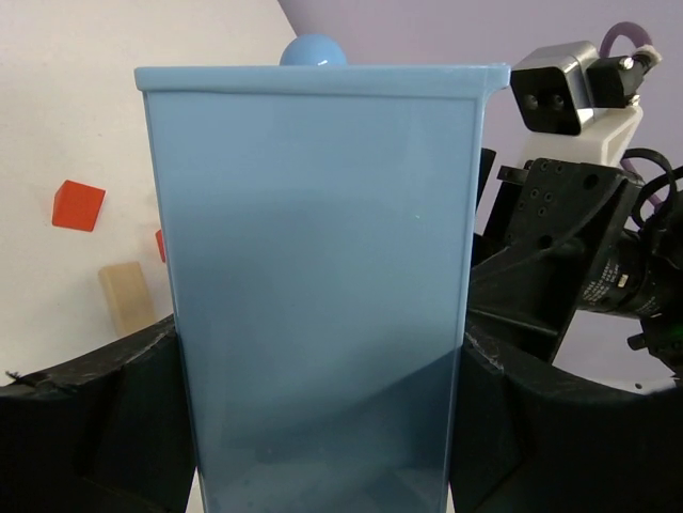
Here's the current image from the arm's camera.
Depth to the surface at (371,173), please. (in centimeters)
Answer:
About 8.6cm.
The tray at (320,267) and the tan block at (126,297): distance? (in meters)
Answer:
About 0.302m.
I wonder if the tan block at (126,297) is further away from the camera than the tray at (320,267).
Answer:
Yep.
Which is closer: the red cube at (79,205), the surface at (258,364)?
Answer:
The surface at (258,364).
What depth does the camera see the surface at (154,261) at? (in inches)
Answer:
About 15.0in.
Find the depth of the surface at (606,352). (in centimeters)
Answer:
About 74.4cm.
